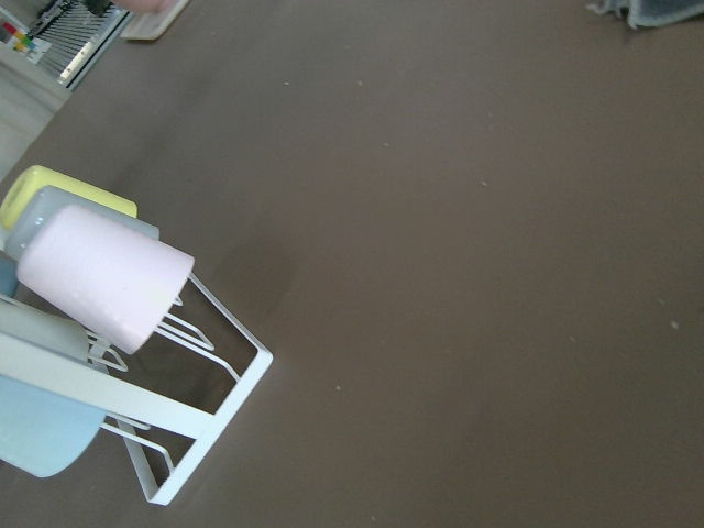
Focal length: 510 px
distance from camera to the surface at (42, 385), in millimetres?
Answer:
The surface at (42, 385) sits 286 mm from the camera.
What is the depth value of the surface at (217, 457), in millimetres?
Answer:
Seen from the camera, the surface at (217, 457) lies at a depth of 345 mm.
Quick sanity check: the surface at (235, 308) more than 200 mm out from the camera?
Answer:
Yes.
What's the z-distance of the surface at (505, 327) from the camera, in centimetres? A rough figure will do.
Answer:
The range from the camera to the surface at (505, 327) is 26 cm.
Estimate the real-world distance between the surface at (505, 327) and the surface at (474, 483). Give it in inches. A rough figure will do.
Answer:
Going straight from the surface at (505, 327) to the surface at (474, 483) covers 3 in.
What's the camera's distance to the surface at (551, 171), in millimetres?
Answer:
The surface at (551, 171) sits 289 mm from the camera.
